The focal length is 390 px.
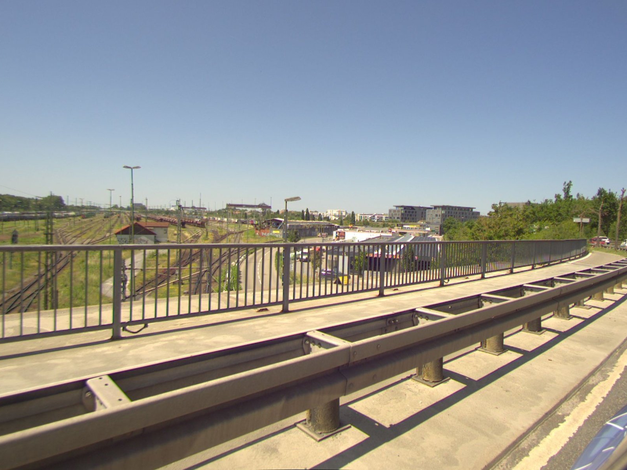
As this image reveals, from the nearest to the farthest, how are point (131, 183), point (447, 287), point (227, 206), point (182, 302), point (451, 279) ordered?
point (447, 287), point (451, 279), point (131, 183), point (182, 302), point (227, 206)

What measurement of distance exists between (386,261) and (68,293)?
1680 inches

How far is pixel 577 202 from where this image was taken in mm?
52984

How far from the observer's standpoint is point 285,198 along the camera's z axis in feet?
61.4

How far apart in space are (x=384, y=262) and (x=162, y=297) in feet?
135

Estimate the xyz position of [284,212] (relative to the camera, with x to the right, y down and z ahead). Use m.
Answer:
(-1.42, -1.09, 19.03)

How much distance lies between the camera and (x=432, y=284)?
8960 mm

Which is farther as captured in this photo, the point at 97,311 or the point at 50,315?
the point at 97,311

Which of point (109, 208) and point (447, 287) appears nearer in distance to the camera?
point (447, 287)

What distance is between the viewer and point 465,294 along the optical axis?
776cm

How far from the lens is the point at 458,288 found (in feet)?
27.8

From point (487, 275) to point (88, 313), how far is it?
121 feet

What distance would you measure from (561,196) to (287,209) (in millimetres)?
61530

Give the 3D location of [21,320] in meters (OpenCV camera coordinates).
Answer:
(-25.66, 7.22, 33.76)

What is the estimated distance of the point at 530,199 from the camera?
7711cm

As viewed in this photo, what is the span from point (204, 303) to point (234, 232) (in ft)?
115

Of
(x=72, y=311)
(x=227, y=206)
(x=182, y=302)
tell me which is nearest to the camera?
(x=72, y=311)

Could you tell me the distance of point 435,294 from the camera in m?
7.64

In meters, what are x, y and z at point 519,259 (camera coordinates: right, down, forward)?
(6.67, 0.77, 12.71)

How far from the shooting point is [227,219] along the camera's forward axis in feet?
155

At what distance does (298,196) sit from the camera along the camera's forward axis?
19.2m

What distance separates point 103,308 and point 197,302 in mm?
9155

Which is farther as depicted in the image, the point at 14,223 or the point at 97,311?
the point at 14,223
